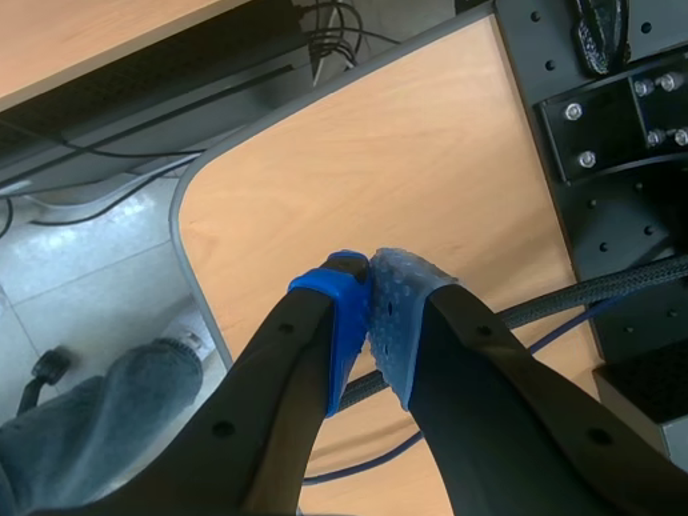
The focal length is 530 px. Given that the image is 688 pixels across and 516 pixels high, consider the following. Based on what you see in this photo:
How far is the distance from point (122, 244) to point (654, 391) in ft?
3.22

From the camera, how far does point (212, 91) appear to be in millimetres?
522

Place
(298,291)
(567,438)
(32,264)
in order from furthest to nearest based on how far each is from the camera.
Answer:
1. (32,264)
2. (298,291)
3. (567,438)

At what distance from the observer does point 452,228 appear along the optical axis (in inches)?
13.56

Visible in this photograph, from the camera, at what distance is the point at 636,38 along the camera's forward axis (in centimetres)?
31.7

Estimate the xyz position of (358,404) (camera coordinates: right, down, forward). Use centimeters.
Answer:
(0.9, 10.1, 36.4)

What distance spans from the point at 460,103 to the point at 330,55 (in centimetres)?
66.6

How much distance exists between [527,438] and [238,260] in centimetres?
28.9

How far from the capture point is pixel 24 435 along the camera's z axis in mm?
730

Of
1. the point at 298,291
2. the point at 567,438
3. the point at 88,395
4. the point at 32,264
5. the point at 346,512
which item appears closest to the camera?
the point at 567,438

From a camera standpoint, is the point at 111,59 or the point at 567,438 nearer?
the point at 567,438

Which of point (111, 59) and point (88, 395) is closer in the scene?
point (111, 59)

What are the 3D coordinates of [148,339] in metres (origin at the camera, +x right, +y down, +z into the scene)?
(-0.417, 0.174, 1.100)

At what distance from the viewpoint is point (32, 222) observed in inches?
40.61

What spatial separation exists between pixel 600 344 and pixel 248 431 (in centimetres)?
34.4

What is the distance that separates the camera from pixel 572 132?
1.041 ft

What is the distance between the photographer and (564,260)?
0.35 m

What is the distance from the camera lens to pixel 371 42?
0.98m

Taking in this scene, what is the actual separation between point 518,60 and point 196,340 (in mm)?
896

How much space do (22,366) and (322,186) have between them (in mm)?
1064

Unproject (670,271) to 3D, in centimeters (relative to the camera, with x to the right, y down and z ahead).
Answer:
(18.1, 0.7, 29.8)

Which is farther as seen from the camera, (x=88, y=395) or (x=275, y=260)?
(x=88, y=395)

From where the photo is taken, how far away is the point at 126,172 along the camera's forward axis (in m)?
1.01
